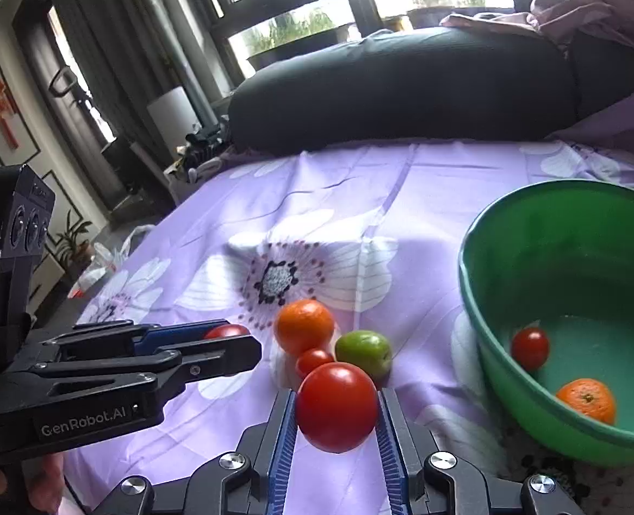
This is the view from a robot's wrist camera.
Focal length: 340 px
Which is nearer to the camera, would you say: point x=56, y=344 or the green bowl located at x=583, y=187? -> point x=56, y=344
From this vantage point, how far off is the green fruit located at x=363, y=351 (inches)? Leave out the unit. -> 8.2
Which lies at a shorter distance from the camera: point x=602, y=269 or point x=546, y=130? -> point x=602, y=269
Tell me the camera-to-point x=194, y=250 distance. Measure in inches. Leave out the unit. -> 18.5
